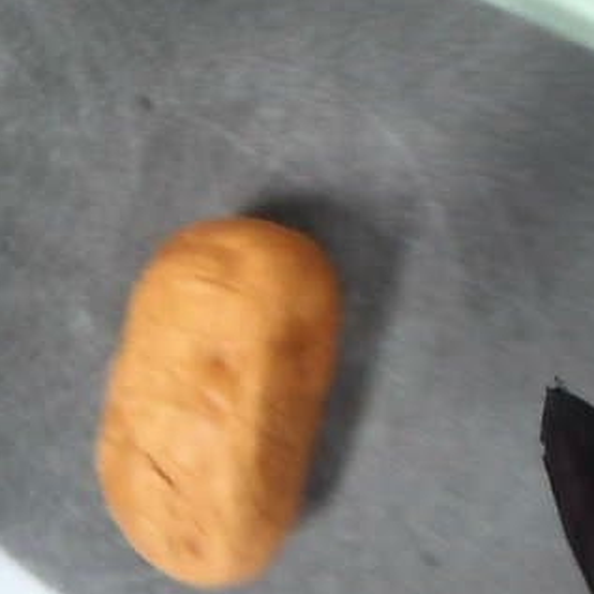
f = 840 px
(1) Please tell me how long the orange-brown potato at (222, 396) is. [millimetres] Number only.
Solution: 88
(2) Give your best guess for how wide the orange-brown potato at (222, 396) is. [millimetres] Number only.
Solution: 55
